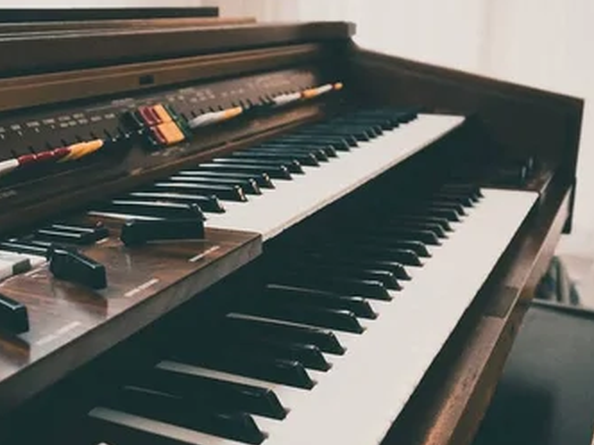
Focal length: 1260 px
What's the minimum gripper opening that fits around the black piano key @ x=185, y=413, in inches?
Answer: Approximately 0.5 inches.
